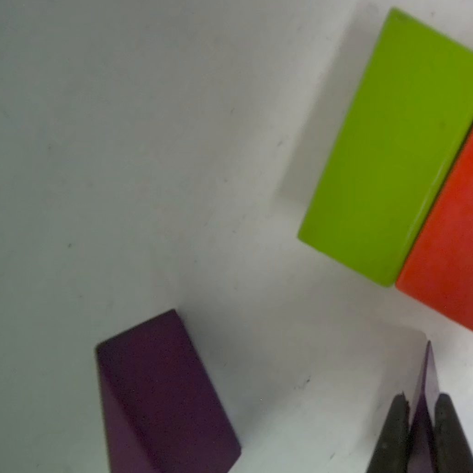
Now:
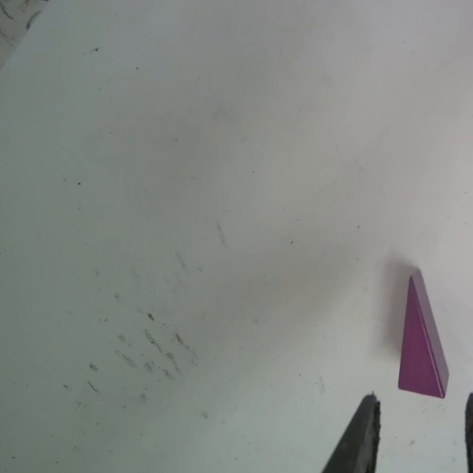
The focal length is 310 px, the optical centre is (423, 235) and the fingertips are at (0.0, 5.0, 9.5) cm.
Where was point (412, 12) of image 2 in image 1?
out of view
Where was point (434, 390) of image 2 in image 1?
out of view
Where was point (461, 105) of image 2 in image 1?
[197, 25]
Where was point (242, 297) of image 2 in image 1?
out of view
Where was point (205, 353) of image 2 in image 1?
out of view
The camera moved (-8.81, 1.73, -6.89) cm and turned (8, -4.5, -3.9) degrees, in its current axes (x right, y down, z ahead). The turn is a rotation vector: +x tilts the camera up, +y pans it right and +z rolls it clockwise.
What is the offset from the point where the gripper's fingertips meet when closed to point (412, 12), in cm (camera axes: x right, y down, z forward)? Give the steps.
Match in image 1: out of view, so can't triangulate
Estimated depth ≈ 19.4 cm
Right of the camera ≈ -0.7 cm
Down from the camera ≈ -13.1 cm
Offset = (right, down, depth) - fingertips = (-0.7, -13.1, 19.4) - (0.0, 5.0, 9.5) = (-0.7, -18.1, 9.9) cm
Between the fingers? no
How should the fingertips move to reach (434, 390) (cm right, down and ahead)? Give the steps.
Match in image 1: out of view, so can't triangulate
Estimated depth ≈ 16.5 cm
Right of the camera ≈ 0.6 cm
Down from the camera ≈ 7.8 cm
Offset = (right, down, depth) - fingertips = (0.6, 7.8, 16.5) - (0.0, 5.0, 9.5) = (0.6, 2.8, 7.0) cm
Between the fingers? no
